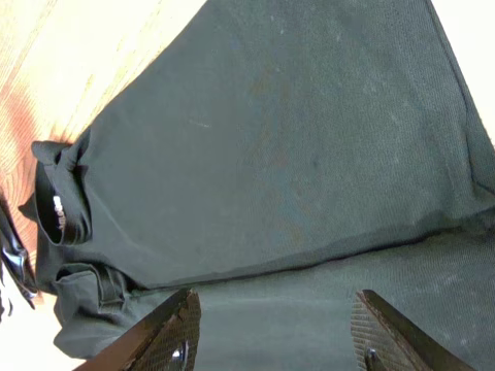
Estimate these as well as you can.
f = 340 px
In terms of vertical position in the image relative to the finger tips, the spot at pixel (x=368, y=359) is further down.
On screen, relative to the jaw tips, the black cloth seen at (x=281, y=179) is higher.
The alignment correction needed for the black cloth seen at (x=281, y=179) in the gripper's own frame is 4 millimeters right and 33 millimeters down.
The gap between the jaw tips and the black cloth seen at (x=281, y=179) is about 169 millimeters.
